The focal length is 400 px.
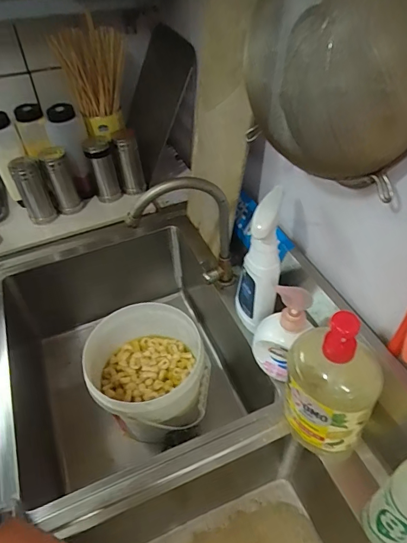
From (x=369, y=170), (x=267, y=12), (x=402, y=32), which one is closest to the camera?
(x=402, y=32)

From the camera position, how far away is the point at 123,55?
2465mm

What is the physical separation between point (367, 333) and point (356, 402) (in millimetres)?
147

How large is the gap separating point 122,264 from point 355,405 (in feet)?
2.98

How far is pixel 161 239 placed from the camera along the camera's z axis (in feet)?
3.97

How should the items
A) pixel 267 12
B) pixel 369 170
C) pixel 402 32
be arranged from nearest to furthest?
pixel 402 32
pixel 369 170
pixel 267 12

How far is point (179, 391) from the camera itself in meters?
0.75

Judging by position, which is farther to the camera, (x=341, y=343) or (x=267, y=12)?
(x=267, y=12)

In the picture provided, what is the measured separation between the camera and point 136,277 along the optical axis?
50.88 inches

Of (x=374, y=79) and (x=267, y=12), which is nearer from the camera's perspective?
(x=374, y=79)

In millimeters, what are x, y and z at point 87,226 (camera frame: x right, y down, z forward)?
(-367, -142, 1261)

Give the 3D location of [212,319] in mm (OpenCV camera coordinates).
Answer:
(29, 143, 1196)

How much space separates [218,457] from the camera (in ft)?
1.99

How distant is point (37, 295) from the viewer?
1.23m

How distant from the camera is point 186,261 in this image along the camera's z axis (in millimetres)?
1281

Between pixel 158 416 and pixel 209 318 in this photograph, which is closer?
pixel 158 416

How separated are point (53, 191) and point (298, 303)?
3.220ft

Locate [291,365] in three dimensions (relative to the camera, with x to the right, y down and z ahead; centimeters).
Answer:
(11.5, 12.3, 52.4)

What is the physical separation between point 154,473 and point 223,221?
1.565 ft

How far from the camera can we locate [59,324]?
1351 mm

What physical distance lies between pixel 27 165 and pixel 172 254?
0.56 m

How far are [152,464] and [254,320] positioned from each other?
1.004 ft

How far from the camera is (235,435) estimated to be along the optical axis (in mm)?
628
